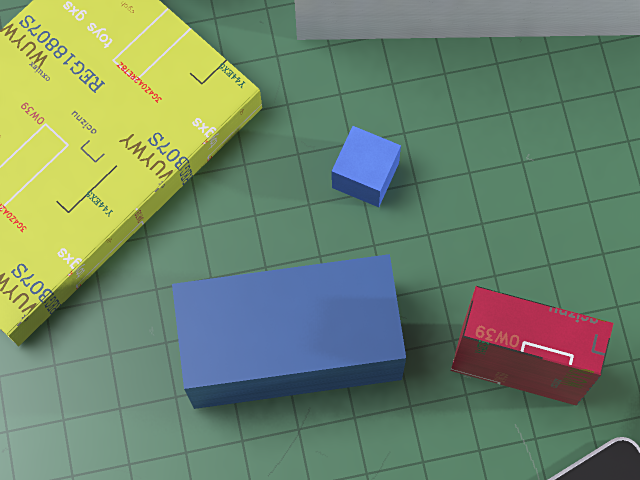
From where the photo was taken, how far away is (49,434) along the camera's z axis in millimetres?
850

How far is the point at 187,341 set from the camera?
806 mm

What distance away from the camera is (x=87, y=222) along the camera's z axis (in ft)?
2.807

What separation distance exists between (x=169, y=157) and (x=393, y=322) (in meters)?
0.163

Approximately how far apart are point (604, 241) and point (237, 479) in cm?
24.8

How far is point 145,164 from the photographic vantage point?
0.865m

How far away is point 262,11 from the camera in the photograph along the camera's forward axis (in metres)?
0.922

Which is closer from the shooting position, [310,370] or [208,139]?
[310,370]

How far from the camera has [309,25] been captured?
89.7cm

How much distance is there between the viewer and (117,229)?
85.6 cm

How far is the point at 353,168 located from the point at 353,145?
0.014 m

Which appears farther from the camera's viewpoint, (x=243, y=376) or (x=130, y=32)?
(x=130, y=32)

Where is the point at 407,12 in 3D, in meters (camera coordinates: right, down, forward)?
(0.050, -0.130, 0.882)

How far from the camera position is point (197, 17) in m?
0.922

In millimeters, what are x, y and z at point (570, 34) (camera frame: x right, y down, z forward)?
(149, -122, 913)

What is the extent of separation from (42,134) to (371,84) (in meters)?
0.194
